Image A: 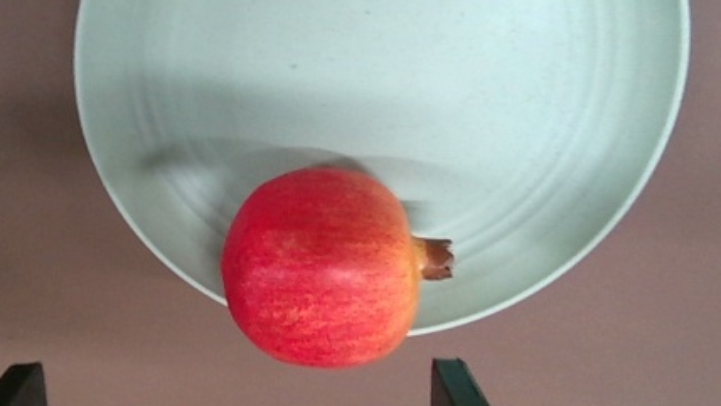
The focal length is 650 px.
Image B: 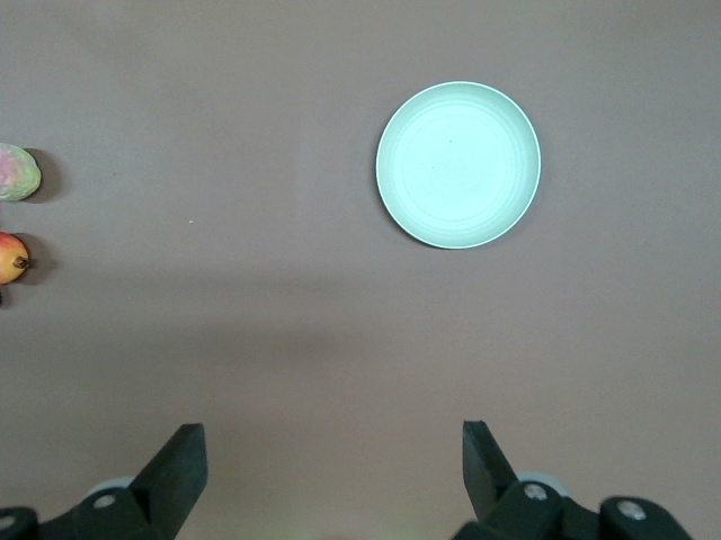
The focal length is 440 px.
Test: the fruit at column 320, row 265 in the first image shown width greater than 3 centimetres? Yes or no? Yes
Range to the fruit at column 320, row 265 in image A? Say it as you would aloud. Twenty-three centimetres
